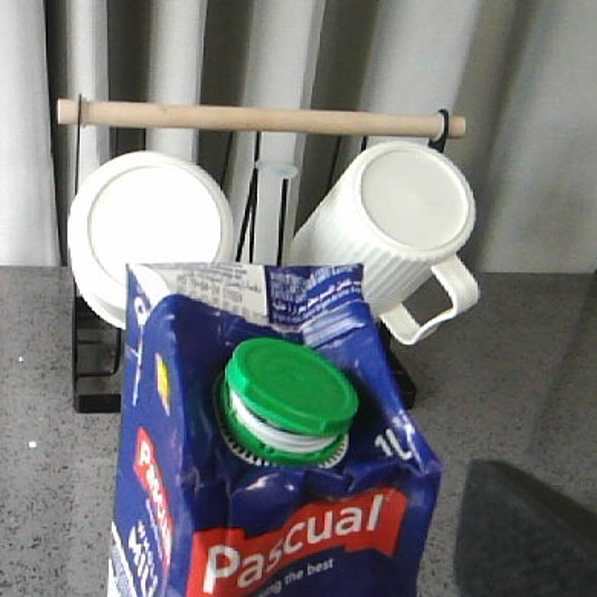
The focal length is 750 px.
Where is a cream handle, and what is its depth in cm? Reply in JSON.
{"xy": [456, 279], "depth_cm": 41.1}
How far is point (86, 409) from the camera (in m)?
0.471
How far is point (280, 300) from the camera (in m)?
0.203
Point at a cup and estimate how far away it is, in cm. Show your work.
Pixel: (398, 215)
Edges: (334, 187), (477, 288)
Size in pixels = √((477 − 334)² + (288 − 187)²) = 175 px
True size ≈ 9.5 cm
Distance from the camera = focal length × true size ÷ size in pixels = 750 × 9.5 ÷ 175 = 40.7 cm
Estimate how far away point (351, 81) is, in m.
0.630
